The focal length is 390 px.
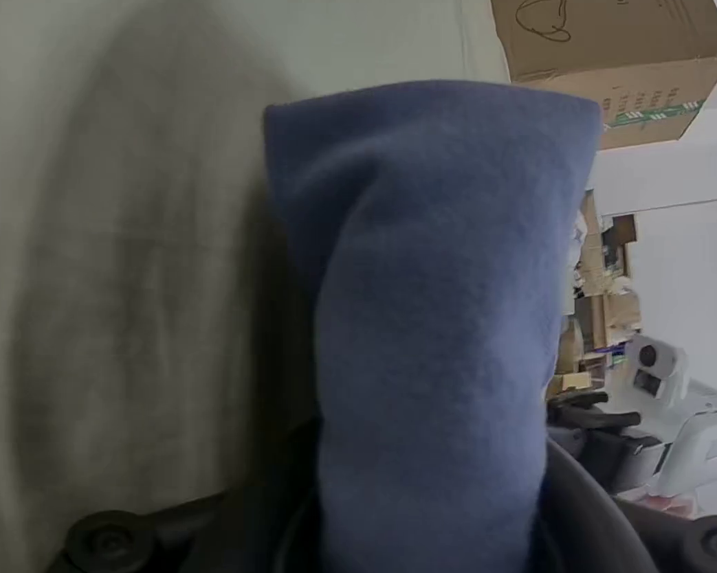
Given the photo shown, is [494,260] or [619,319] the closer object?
[494,260]

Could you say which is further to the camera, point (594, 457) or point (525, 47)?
point (525, 47)

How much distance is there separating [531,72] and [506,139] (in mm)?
730

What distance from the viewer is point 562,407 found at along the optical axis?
0.241 m

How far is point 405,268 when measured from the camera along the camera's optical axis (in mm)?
66

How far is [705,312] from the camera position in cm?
233.3

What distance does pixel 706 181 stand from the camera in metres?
2.195

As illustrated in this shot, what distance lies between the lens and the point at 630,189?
8.342ft

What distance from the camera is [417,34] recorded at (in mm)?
184

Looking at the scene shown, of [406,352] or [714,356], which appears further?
[714,356]

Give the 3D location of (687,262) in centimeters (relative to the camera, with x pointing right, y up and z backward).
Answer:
(265.0, 9.0, -240.5)

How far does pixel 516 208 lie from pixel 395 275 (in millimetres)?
25

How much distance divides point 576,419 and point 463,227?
22.2 cm

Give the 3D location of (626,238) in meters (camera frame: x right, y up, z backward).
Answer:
(2.115, 0.326, -2.585)

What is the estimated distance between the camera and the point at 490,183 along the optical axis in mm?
65

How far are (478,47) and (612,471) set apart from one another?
420 millimetres

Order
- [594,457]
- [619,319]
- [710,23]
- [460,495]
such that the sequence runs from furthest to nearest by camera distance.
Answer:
1. [619,319]
2. [710,23]
3. [594,457]
4. [460,495]

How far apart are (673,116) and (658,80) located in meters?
0.248

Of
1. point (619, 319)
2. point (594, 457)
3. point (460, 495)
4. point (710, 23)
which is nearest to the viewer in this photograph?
point (460, 495)

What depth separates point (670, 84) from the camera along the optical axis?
0.549 m

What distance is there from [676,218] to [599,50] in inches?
112.19

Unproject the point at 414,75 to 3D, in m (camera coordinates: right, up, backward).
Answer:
(0.026, 0.106, -0.175)

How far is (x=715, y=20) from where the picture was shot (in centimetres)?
40.2
